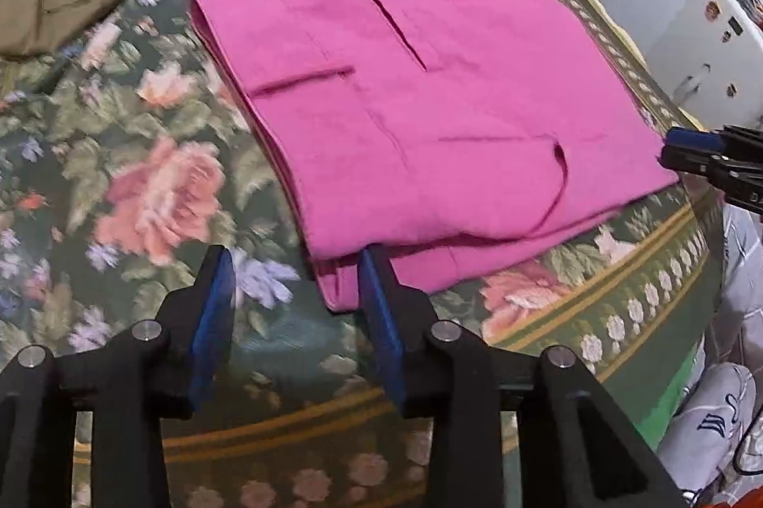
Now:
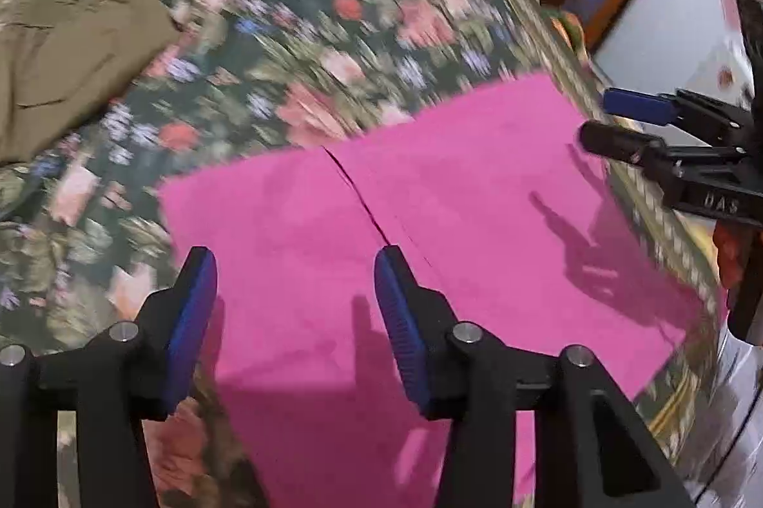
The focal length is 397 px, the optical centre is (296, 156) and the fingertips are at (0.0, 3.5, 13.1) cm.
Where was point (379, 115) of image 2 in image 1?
out of view
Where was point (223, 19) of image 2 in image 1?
out of view
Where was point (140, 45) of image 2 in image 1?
out of view
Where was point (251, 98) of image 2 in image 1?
out of view
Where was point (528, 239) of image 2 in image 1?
[516, 67]
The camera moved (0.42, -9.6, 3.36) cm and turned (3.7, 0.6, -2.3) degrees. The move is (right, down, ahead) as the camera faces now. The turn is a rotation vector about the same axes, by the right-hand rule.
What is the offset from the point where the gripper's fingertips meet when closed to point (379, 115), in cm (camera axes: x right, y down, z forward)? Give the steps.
Same point in image 1: out of view, so can't triangulate
Estimated depth ≈ 28.9 cm
Right of the camera ≈ 6.2 cm
Down from the camera ≈ -3.1 cm
From the fingertips = (right, down, depth) - fingertips = (6.2, -3.1, 28.9) - (0.0, 3.5, 13.1) = (6.2, -6.6, 15.8) cm
Would the fingertips close on that exact spot? no
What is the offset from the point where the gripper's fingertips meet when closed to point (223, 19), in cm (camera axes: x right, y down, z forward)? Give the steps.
Same point in image 1: out of view, so can't triangulate
Estimated depth ≈ 28.6 cm
Right of the camera ≈ -5.6 cm
Down from the camera ≈ -10.4 cm
From the fingertips = (right, down, depth) - fingertips = (-5.6, -10.4, 28.6) - (0.0, 3.5, 13.1) = (-5.6, -13.9, 15.5) cm
Would the fingertips close on that exact spot? no
